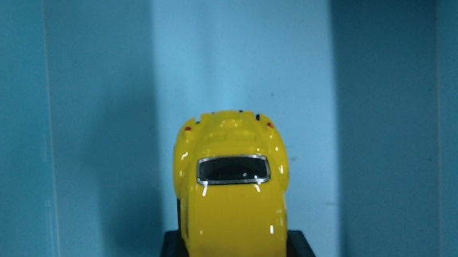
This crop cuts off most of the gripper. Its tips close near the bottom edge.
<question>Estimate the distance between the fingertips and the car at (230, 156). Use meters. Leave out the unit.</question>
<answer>0.051</answer>
